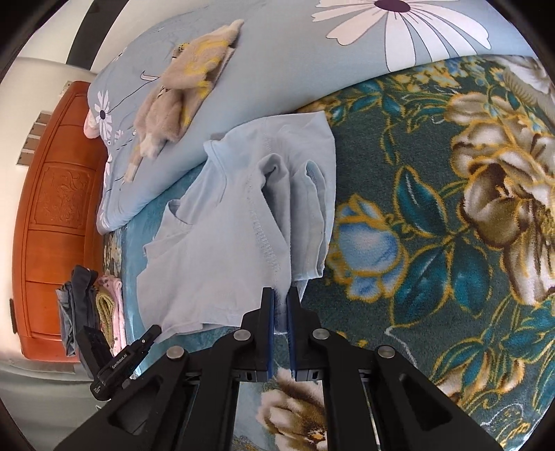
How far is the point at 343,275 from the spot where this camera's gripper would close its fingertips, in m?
0.07

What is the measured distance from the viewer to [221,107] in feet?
0.82

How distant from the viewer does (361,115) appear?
0.17m

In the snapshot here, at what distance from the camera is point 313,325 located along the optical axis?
0.290ft

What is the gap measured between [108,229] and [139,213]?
0.28 metres

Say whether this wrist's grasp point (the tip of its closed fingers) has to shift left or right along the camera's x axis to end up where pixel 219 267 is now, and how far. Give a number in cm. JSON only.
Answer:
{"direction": "left", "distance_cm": 6.2}

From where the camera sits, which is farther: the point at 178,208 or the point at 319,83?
the point at 178,208

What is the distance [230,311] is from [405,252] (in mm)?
169

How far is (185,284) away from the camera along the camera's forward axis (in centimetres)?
26.2

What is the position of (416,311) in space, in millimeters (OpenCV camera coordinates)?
(107, 55, 130)

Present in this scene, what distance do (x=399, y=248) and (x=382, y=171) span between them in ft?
0.22

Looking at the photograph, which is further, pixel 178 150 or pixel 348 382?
pixel 178 150

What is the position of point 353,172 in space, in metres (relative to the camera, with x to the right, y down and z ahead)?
(0.069, -0.059, 0.176)

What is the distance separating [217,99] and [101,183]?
113.9 centimetres

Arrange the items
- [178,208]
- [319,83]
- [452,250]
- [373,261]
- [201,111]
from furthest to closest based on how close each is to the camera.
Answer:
[178,208], [201,111], [319,83], [373,261], [452,250]

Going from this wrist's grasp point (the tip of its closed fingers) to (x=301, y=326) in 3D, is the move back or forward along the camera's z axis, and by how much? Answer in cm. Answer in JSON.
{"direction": "back", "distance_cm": 4.2}

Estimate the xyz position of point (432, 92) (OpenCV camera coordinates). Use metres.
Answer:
(0.149, -0.139, 0.125)

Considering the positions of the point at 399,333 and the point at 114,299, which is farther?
the point at 114,299

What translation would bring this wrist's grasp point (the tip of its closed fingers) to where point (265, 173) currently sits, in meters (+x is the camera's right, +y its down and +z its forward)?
(-0.010, -0.089, 0.038)

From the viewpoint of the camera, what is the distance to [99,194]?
88.8 cm

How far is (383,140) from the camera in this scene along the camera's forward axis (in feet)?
0.52

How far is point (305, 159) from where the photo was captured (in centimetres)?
16.6

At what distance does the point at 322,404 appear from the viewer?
159 millimetres

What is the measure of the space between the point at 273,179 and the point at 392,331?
15.6cm

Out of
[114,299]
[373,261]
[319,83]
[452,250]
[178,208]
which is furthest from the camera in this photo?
[114,299]

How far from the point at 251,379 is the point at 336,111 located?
0.766ft

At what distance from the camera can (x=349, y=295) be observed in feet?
0.55
